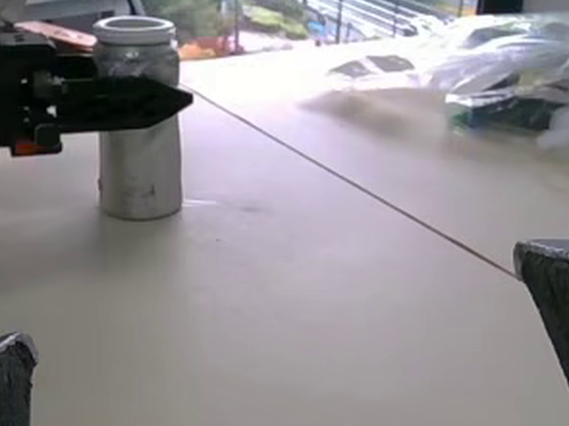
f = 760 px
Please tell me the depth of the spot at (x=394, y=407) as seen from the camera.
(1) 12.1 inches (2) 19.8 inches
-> (1) 12.1 inches
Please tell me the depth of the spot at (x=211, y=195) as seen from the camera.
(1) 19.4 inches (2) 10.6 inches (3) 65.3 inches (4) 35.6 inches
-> (1) 19.4 inches
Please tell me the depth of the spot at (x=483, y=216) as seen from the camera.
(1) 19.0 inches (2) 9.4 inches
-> (1) 19.0 inches
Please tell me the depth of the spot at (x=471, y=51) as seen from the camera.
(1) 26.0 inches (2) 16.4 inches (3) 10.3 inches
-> (1) 26.0 inches
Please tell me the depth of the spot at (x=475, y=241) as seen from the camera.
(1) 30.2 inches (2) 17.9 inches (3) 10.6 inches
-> (2) 17.9 inches
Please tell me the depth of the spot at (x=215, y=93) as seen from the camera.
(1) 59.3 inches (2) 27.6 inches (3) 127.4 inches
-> (2) 27.6 inches
